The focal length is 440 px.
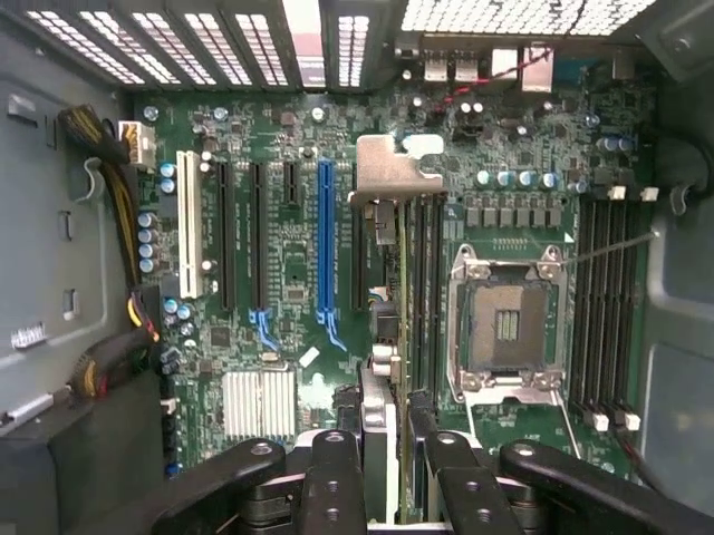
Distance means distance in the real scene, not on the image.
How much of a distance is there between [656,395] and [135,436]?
30.7cm

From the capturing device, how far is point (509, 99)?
25.9cm

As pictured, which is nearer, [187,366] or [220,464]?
[220,464]

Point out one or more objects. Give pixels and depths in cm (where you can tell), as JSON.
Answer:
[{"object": "square silver processor socket", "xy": [504, 322], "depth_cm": 27.9}, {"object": "bent silver metal end bracket", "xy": [393, 166]}, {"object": "gpu", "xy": [393, 280]}]

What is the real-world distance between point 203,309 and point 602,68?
278mm

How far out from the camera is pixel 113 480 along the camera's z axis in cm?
20.3

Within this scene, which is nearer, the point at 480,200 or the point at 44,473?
the point at 44,473

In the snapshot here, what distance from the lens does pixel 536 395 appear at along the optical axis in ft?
0.90

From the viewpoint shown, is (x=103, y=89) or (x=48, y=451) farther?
(x=103, y=89)

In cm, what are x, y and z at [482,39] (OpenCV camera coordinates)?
(6.7, -12.4, 23.1)

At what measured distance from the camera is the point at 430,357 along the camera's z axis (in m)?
0.28

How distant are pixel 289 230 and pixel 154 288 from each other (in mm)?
88

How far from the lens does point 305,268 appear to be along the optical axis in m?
0.27

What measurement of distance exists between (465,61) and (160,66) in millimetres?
165

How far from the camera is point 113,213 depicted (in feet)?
0.82

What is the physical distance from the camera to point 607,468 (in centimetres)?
29.0

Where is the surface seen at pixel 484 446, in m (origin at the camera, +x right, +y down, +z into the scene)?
(0.085, 0.114, 0.288)

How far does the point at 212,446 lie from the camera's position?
0.922 ft
